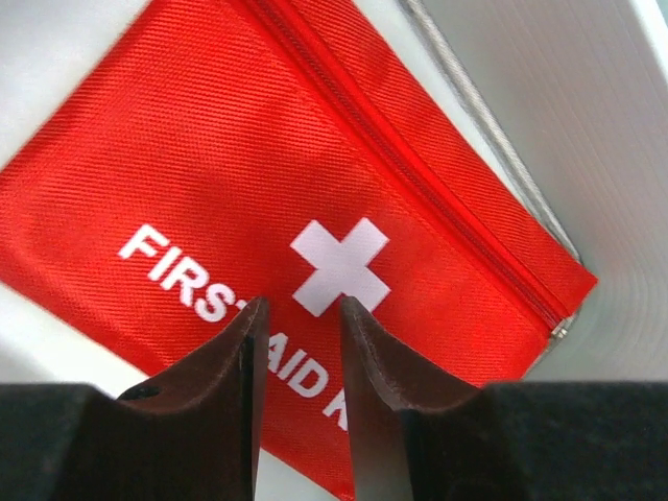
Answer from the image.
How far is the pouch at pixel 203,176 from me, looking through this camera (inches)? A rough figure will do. 5 inches or so.
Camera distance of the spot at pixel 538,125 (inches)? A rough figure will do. Estimated at 6 inches.
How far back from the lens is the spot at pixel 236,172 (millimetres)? 137 millimetres from the camera.
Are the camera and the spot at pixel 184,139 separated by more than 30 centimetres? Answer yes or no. no
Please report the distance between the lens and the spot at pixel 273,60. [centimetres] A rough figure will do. It's 14 centimetres away.
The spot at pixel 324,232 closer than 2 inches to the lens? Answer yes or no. no
